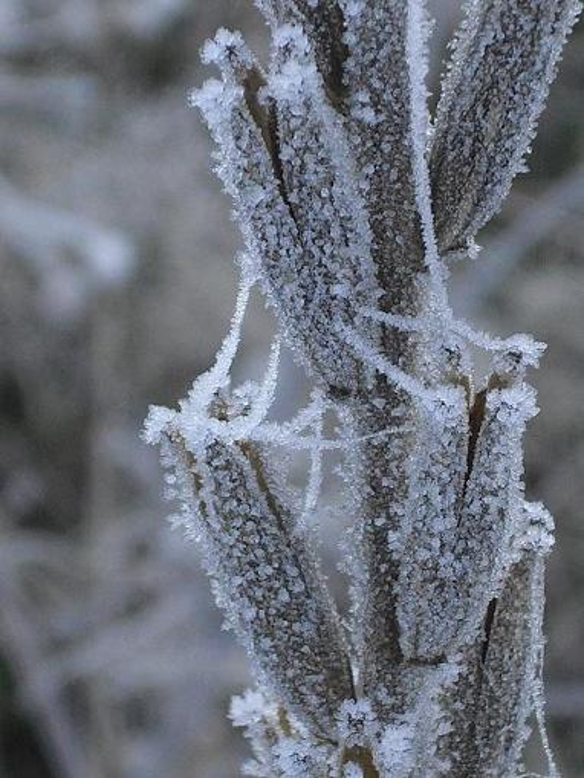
> Not the length, the width: how wide is the cracked seed pod at x=292, y=197?
8 mm
> How far does the cracked seed pod at x=292, y=197 extend at its longest?
[A] 25 mm
[B] 12 mm
[A] 25 mm
